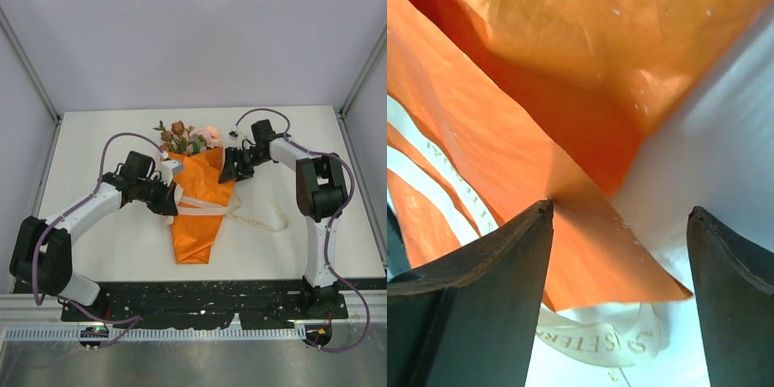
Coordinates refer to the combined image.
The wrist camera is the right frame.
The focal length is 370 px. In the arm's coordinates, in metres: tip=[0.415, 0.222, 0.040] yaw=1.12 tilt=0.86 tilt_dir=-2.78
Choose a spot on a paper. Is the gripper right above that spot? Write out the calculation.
Paper: pixel (557, 34)
Going straight down, the gripper lands at: (617, 212)
Gap right in the image ≈ -0.016 m
Gap up in the image ≈ 0.067 m
Image right, in the arm's axes = (cos(yaw), sin(yaw)) = (cos(1.12), sin(1.12)) = (0.436, 0.900)
Image up, in the arm's axes = (-sin(yaw), cos(yaw)) = (-0.900, 0.436)
Move = gap right × image right + gap up × image up = -0.016 × (0.436, 0.900) + 0.067 × (-0.900, 0.436) = (-0.067, 0.015) m
Goal = tip + move = (0.415, 0.222) + (-0.067, 0.015) = (0.348, 0.237) m
Distance to move = √((-0.067)² + 0.015²) = 0.069 m
Lined up (within 0.02 m)? 0.069 ≥ 0.02, so no
